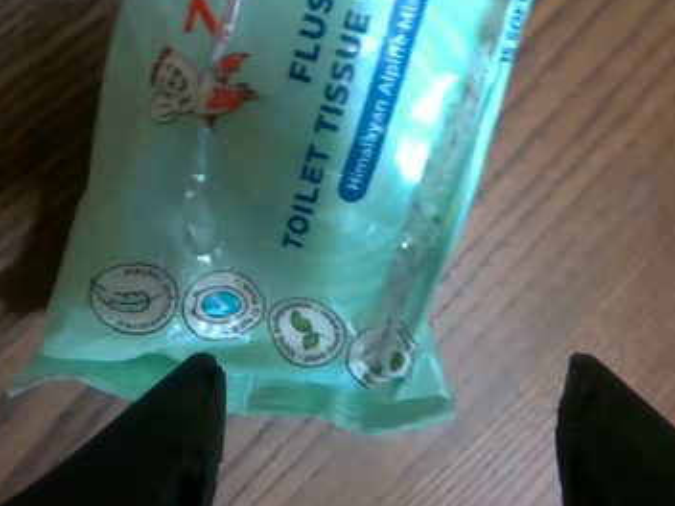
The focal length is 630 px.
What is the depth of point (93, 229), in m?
0.10
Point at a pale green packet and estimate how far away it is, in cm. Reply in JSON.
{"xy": [311, 54], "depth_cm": 9.3}
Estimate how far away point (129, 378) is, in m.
0.11
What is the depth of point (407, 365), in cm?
11.4
